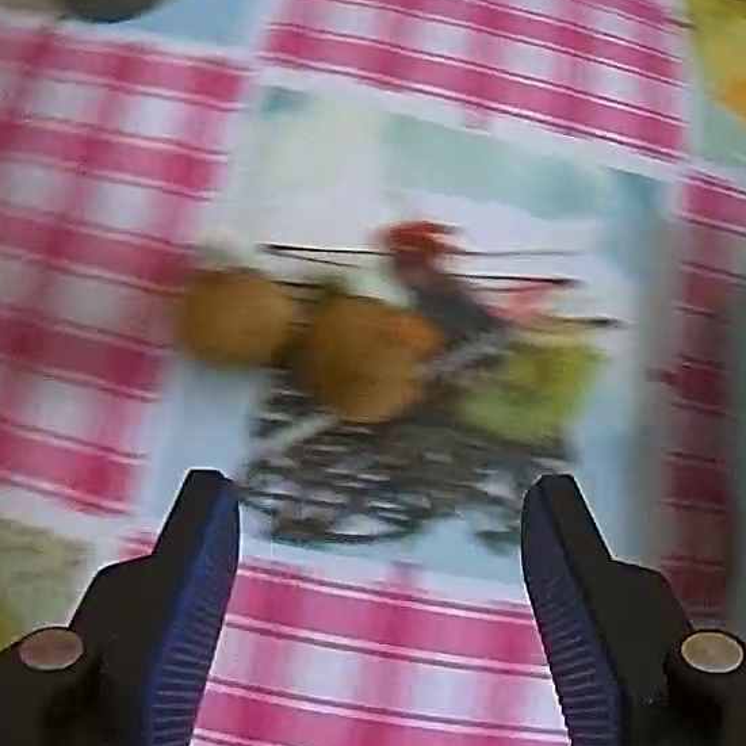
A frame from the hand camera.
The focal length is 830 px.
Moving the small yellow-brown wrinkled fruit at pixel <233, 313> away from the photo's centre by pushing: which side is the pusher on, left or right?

right

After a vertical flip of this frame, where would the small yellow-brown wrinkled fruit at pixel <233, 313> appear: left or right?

left

